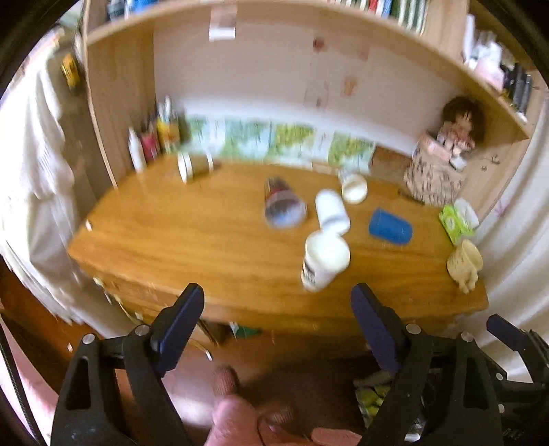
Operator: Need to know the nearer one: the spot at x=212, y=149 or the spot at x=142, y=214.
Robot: the spot at x=142, y=214
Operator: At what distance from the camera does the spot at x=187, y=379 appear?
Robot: 759 mm
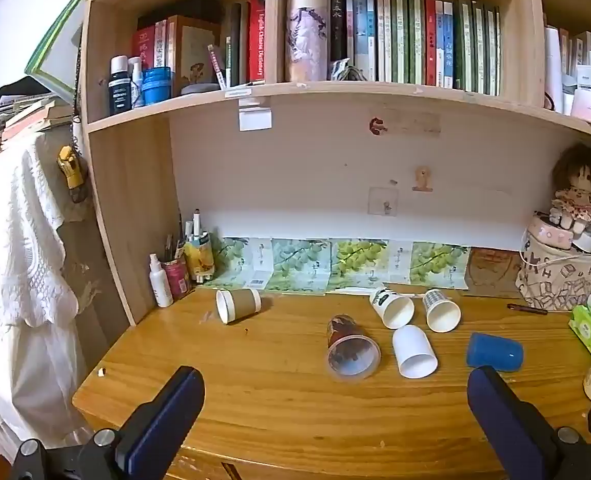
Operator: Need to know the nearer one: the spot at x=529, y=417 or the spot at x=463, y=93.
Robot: the spot at x=529, y=417
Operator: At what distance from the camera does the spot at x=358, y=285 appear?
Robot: 778 mm
